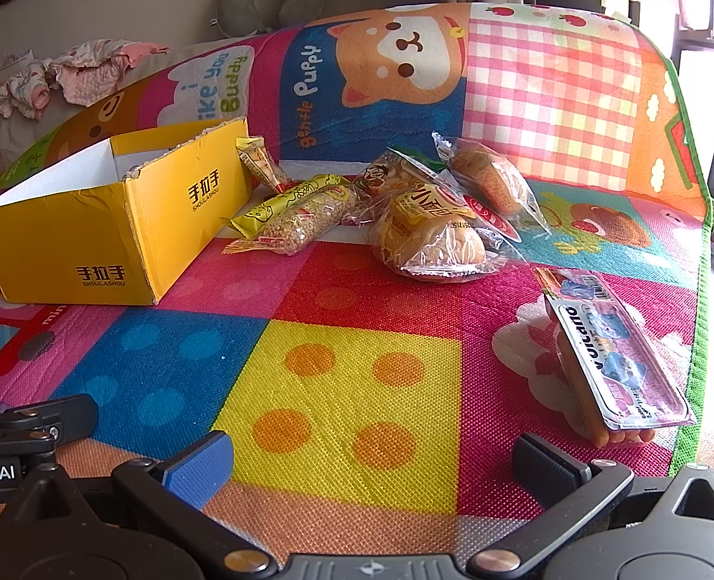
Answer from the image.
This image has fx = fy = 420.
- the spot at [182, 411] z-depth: 6.7 inches
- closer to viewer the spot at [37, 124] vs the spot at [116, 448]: The spot at [116, 448]
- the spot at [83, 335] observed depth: 8.5 inches
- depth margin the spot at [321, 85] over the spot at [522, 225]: 4.2 inches
